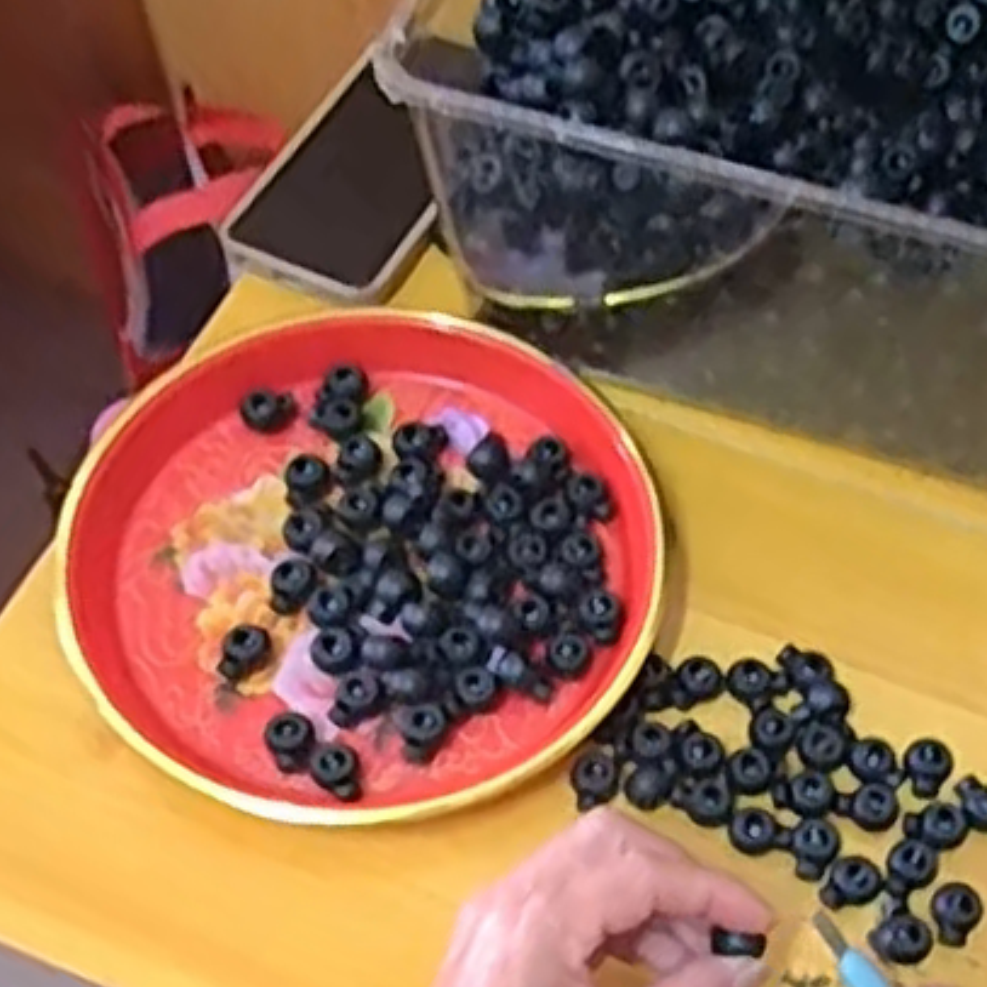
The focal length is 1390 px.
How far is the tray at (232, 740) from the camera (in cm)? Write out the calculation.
Endpoints: (54, 567), (665, 567)
Physical span ≈ 23.6 cm
Span in the image = 665 - 54 = 611 px
Distance = focal length · physical span / span in the image = 1390 · 23.6 / 611 = 53.7 cm
